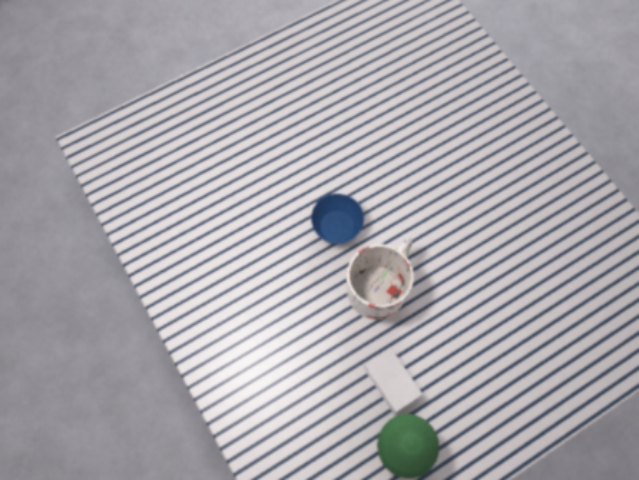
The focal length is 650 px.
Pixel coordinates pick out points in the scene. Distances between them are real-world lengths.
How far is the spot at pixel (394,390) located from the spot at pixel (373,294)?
136 mm
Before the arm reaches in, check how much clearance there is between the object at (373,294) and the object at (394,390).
42 mm
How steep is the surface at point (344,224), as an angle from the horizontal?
1°
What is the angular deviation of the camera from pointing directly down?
21°
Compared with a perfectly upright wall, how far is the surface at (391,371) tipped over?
90°
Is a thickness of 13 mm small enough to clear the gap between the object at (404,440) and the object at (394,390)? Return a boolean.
False
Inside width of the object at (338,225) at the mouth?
72 mm
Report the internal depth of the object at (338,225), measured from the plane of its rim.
30 mm
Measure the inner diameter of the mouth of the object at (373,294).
78 mm
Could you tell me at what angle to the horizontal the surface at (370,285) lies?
0°
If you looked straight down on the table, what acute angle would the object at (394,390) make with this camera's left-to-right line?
58°
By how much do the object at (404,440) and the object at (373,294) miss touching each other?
127 mm
